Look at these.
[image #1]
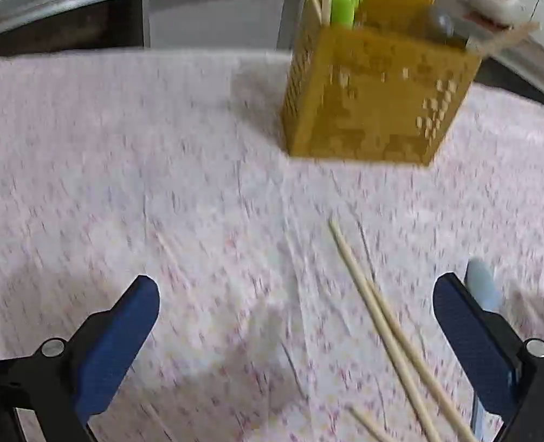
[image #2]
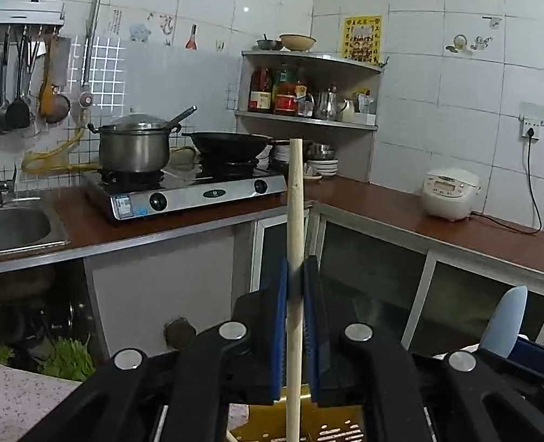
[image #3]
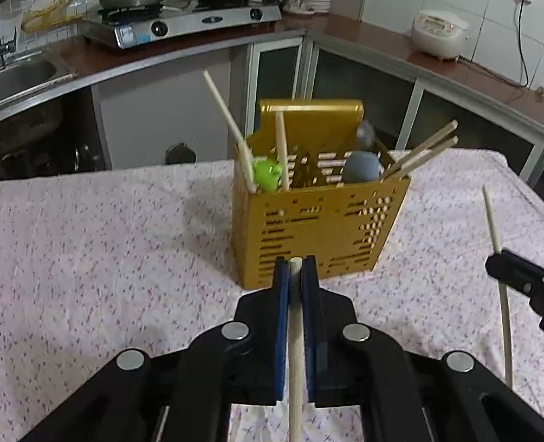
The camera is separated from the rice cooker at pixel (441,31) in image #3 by 103.6 cm.
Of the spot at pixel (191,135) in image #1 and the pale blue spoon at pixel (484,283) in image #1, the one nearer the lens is the pale blue spoon at pixel (484,283) in image #1.
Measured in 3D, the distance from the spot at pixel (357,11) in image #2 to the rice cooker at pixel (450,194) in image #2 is 119.8 cm.
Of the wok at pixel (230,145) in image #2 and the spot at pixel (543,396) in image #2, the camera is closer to the spot at pixel (543,396) in image #2.
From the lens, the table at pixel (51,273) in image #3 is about 30.8 cm away.
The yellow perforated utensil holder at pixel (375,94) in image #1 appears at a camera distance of 24.8 cm.
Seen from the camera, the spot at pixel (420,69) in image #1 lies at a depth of 23.1 cm.
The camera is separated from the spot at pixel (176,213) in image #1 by 24.2 cm.
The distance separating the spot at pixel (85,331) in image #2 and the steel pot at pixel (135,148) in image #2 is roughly 66.6 cm.
